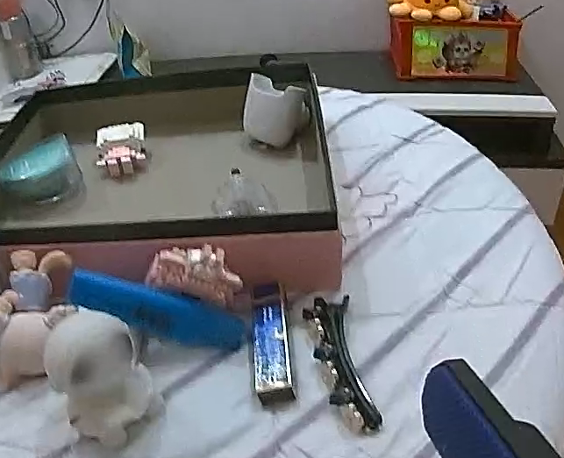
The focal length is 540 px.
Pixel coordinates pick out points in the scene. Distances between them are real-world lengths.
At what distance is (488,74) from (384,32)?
33.2 cm

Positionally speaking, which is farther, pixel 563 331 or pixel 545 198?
pixel 545 198

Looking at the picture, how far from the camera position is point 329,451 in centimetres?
25.4

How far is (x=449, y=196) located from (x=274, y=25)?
1.183m

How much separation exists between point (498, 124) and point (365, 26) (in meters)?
0.482

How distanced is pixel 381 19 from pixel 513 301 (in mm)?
1277

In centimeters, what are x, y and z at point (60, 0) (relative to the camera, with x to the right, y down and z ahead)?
(-63.7, -68.0, 140.2)

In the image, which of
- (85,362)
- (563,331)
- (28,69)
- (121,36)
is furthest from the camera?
(28,69)

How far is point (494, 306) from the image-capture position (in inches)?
12.62

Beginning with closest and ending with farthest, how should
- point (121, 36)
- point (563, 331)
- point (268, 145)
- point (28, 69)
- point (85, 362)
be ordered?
point (85, 362)
point (563, 331)
point (268, 145)
point (121, 36)
point (28, 69)

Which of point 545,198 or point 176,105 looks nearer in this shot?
point 176,105

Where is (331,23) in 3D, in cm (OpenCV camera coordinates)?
(15.3, -57.1, 144.2)

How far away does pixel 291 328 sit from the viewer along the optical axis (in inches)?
12.59

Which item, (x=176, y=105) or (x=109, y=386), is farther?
(x=176, y=105)

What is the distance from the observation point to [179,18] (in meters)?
1.444

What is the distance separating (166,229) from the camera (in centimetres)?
31.6

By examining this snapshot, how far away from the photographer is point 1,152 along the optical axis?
427 millimetres

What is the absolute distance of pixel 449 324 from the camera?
0.313 meters

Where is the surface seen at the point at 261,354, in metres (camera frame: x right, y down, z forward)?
(-0.010, 0.069, 0.293)

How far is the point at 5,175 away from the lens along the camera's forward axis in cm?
41.4

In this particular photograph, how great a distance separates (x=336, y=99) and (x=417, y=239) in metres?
0.226

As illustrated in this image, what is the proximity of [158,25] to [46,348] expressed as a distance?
1.398 m

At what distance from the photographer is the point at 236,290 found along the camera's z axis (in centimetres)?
31.7
